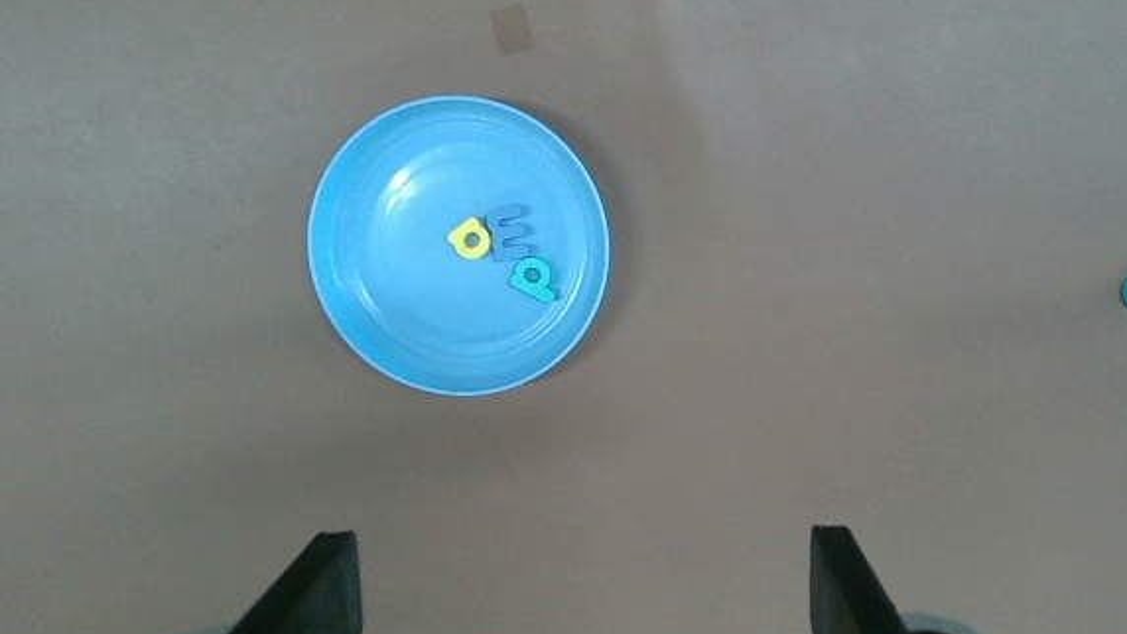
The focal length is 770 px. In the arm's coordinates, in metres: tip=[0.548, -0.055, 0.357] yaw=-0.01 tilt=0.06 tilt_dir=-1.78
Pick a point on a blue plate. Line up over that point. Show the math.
Blue plate: pixel (448, 323)
Spot straight below the gripper: (628, 265)
Offset right in the image ≈ -0.126 m
Offset up in the image ≈ -0.036 m
Image right, in the arm's axes = (cos(yaw), sin(yaw)) = (cos(-0.01), sin(-0.01)) = (1.000, -0.010)
Image up, in the arm's axes = (-sin(yaw), cos(yaw)) = (0.010, 1.000)
Move = offset right · image right + offset up · image up = -0.126 · (1.000, -0.010) + (-0.036) · (0.010, 1.000) = (-0.126, -0.035) m
New position = tip + move = (0.548, -0.055) + (-0.126, -0.035) = (0.422, -0.090) m
Distance to move = √((-0.126)² + (-0.035)²) = 0.131 m
Lined up to begin with (within 0.02 m)? 0.131 ≥ 0.02, so no
